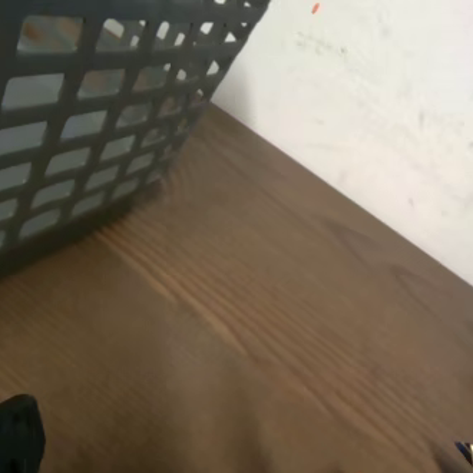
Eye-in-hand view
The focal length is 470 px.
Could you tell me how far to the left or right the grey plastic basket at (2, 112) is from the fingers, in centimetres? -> left 9.1
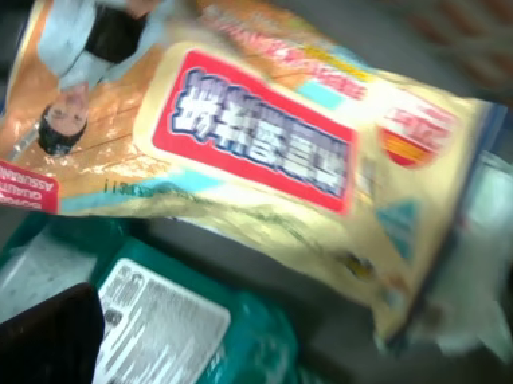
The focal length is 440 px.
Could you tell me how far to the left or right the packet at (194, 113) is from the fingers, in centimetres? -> left 4.5
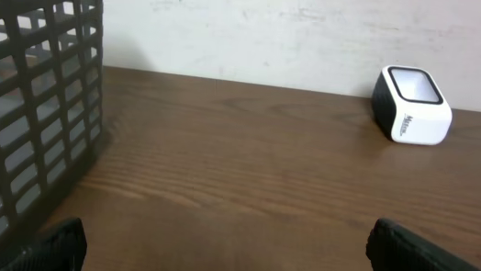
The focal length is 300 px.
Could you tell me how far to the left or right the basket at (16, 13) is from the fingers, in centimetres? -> left 13.0
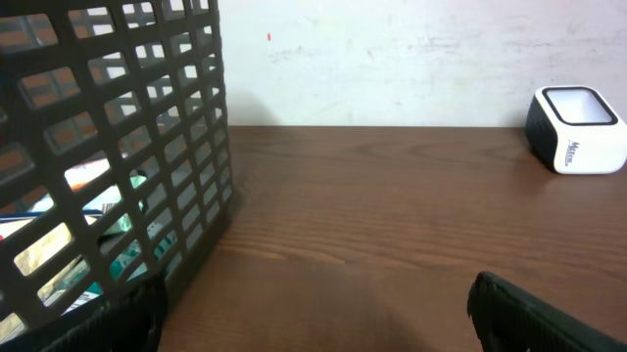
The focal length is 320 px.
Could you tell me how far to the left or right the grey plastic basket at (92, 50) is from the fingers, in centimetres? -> left 11.4
